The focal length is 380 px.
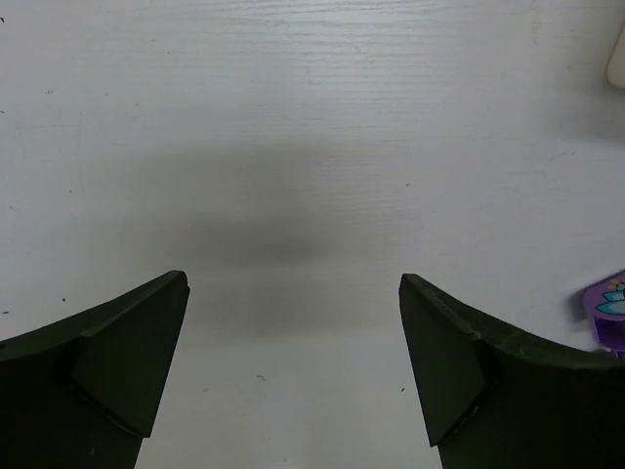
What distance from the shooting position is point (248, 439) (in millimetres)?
327

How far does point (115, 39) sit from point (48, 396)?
0.664ft

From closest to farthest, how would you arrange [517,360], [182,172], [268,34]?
1. [517,360]
2. [268,34]
3. [182,172]

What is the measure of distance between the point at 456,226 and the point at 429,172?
4.5cm

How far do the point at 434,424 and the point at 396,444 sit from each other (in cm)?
26.9

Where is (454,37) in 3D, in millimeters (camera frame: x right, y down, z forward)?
(86, -115, 218)

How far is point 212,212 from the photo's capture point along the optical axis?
0.248 metres

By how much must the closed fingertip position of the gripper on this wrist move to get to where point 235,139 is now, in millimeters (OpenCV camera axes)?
(-37, -77, 83)

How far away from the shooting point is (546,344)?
80 millimetres

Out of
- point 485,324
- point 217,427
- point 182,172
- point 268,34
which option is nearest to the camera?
point 485,324

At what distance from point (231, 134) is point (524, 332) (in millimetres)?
191

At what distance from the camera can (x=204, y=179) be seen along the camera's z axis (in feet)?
0.786

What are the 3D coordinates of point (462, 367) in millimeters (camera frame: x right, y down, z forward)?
(37, 31, 90)

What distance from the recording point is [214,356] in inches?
11.48

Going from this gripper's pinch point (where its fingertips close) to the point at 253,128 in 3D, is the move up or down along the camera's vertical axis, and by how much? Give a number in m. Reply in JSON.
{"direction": "up", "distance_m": 0.083}

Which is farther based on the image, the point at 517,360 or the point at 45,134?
the point at 45,134

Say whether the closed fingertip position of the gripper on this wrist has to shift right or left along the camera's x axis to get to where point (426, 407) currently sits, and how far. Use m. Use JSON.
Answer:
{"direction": "right", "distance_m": 0.043}

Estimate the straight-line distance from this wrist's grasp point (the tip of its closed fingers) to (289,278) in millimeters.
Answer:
122

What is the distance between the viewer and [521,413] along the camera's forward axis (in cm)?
6.6

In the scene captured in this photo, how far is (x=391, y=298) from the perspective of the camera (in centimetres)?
28.2

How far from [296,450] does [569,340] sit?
0.249 m

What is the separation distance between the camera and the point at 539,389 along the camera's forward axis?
0.061 metres

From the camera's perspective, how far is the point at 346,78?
0.731ft

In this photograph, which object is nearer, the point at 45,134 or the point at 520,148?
the point at 45,134

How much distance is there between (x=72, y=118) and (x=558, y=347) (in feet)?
0.831

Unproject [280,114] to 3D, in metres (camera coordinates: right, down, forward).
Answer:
(-0.014, -0.074, 0.228)
